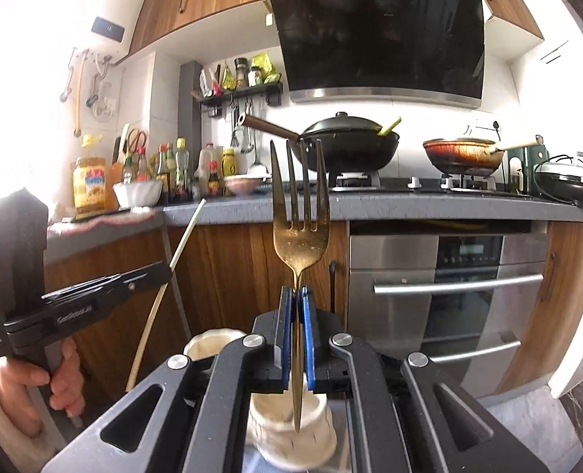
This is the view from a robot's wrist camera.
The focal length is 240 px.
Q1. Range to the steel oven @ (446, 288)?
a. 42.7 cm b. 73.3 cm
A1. a.

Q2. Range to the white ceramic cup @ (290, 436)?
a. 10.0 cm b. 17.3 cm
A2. b.

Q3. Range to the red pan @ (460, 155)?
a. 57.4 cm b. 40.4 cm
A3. a.

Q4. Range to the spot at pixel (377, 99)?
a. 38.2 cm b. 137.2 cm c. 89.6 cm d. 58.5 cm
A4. c.

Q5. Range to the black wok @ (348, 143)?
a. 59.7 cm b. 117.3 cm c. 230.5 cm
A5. a.

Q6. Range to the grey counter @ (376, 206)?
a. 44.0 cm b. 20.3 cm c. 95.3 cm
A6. a.

